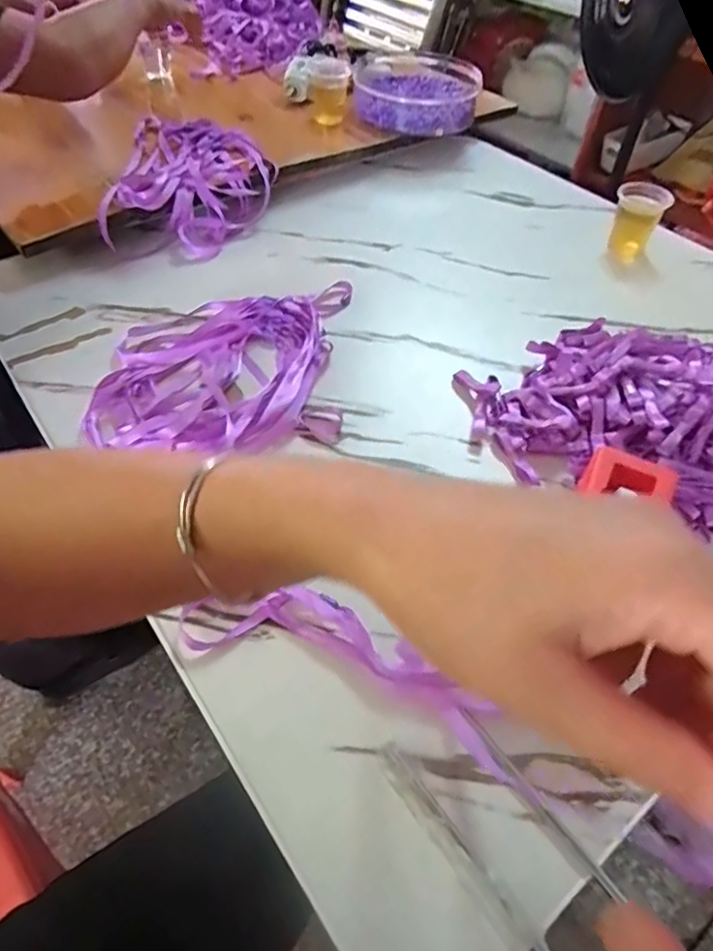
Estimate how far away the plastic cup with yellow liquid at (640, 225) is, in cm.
72.1
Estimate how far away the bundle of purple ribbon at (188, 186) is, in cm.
75.1
